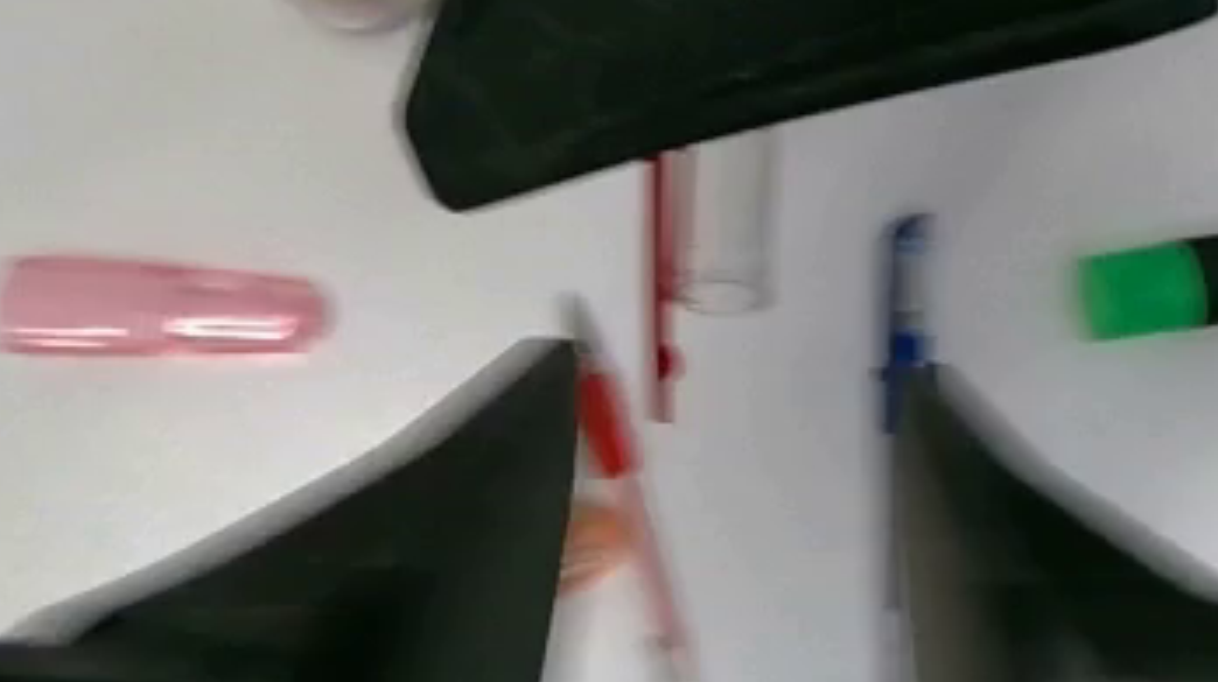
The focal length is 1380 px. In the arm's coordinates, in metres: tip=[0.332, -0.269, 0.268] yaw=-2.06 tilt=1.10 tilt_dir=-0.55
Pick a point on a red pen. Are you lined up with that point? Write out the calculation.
Red pen: at (610, 459)
Going straight down, the gripper lands at: (653, 469)
Gap right in the image: about -0.013 m
Gap up in the image: about 0.002 m
Image right, in the arm's axes = (cos(yaw), sin(yaw)) = (cos(-2.06), sin(-2.06)) = (-0.470, -0.883)
Image up, in the arm's axes = (-sin(yaw), cos(yaw)) = (0.883, -0.470)
Move = gap right * image right + gap up * image up = -0.013 * (-0.470, -0.883) + 0.002 * (0.883, -0.470) = (0.008, 0.011) m
Goal = tip + move = (0.332, -0.269) + (0.008, 0.011) = (0.340, -0.258) m
Length of the move = sqrt(0.008^2 + 0.011^2) = 0.014 m
Lined up (within 0.02 m)? 0.014 < 0.02, so yes
